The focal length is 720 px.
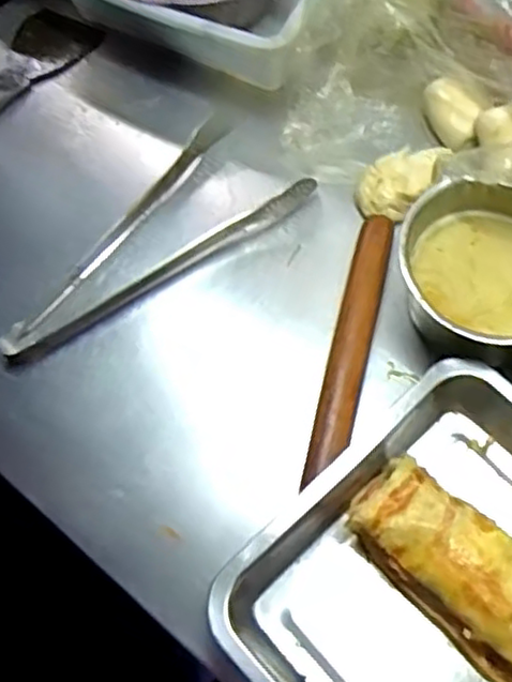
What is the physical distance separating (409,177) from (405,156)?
0.082 ft

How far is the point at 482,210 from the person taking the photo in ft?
2.03

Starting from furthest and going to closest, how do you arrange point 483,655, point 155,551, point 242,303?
point 242,303, point 155,551, point 483,655

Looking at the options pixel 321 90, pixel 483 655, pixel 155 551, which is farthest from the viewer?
pixel 321 90

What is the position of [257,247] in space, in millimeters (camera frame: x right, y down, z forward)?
(3, -90, 683)

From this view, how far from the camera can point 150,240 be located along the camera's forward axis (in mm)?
694

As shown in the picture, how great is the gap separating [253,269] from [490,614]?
351 millimetres

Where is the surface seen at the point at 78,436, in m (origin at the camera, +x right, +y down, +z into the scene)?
(-0.147, 0.079, 0.620)

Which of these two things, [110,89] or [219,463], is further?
[110,89]

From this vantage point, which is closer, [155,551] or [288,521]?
[288,521]

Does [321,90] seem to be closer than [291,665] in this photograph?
No

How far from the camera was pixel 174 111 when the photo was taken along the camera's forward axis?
0.77 metres

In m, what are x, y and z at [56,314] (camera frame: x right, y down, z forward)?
(-0.176, -0.025, 0.659)

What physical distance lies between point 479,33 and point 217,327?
364 millimetres

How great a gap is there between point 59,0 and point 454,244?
1.790 feet

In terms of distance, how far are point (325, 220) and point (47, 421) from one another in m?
0.31

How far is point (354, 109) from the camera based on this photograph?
724mm

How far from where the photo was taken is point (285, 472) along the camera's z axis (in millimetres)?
593

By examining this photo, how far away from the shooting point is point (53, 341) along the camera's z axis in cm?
65.4

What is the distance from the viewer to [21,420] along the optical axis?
64.5 centimetres

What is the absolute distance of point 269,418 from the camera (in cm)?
61.1

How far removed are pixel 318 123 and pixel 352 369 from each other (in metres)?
0.28

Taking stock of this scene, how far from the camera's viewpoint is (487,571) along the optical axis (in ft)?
1.63
